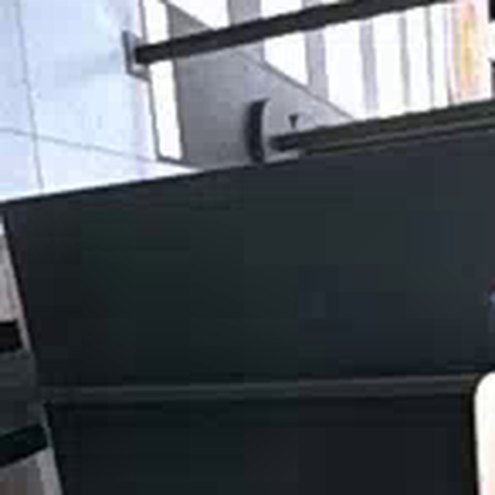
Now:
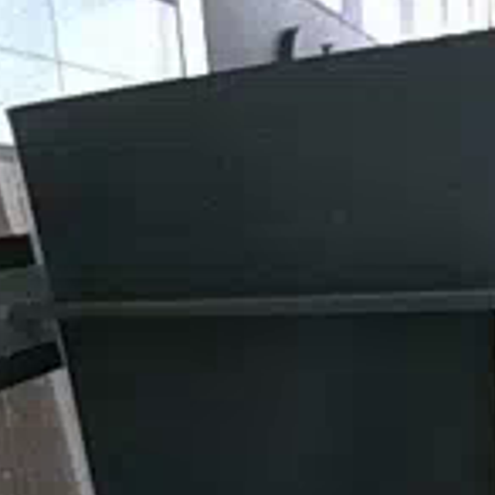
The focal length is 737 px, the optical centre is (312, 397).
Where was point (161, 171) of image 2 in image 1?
[146, 262]
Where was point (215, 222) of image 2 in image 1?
[199, 309]
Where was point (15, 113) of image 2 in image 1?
[3, 207]
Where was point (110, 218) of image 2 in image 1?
[96, 305]
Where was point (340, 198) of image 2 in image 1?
[319, 288]
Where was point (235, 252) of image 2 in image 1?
[219, 338]
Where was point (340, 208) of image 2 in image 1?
[319, 297]
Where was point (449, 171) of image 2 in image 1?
[420, 263]
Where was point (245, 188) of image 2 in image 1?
[228, 278]
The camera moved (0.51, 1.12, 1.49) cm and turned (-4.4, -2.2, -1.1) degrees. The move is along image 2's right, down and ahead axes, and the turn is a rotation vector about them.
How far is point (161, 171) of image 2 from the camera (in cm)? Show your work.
Same point in image 1: (146, 262)
Lens distortion: small
With the camera's turn undone = (146, 262) rotated by (4.4, 2.2, 1.1) degrees = (176, 201)
Shift in y = 201 - 171 = 30 px
Pixels from centre = 201 - 397 = -196 px
Depth = (focal length * move down - pixels from centre * move ahead) / shift = (737 * 1.12 - (-196) * 1.49) / 30 = (825.44 - (-292.04)) / 30 = 1117.48 / 30 = 37.2 cm
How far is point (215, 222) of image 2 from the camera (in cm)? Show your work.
Same point in image 1: (199, 309)
Lens distortion: small
With the camera's turn undone = (199, 309) rotated by (4.4, 2.2, 1.1) degrees = (229, 250)
Shift in y = 250 - 222 = 28 px
Pixels from centre = 250 - 397 = -147 px
Depth = (focal length * move down - pixels from centre * move ahead) / shift = (737 * 1.12 - (-147) * 1.49) / 28 = (825.44 - (-219.03)) / 28 = 1044.47 / 28 = 37.3 cm
